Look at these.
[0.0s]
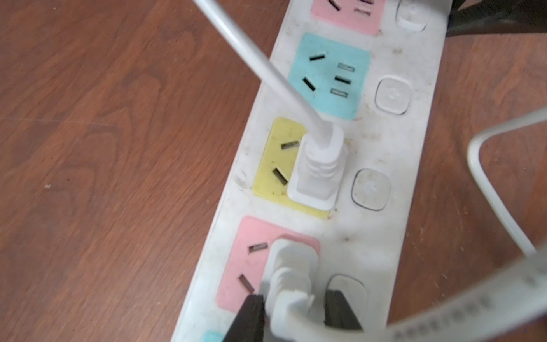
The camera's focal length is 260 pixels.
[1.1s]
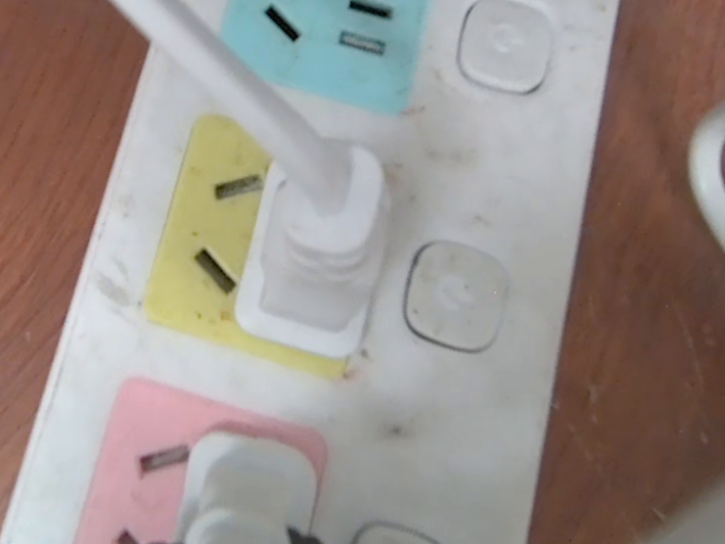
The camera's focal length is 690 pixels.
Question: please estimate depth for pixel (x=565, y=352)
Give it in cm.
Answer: 14.6 cm

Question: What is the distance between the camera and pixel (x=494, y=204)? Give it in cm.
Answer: 11.6 cm

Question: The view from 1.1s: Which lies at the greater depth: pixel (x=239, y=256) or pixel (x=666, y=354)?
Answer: pixel (x=666, y=354)

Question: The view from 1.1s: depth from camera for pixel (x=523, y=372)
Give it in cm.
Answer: 11.4 cm

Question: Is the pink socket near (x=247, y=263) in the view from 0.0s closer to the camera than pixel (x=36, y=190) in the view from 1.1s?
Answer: yes

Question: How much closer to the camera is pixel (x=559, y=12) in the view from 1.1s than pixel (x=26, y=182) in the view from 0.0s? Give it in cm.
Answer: 3.0 cm

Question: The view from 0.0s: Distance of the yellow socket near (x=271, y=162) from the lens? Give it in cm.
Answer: 11.1 cm

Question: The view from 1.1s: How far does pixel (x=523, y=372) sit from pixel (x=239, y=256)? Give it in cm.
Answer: 4.7 cm

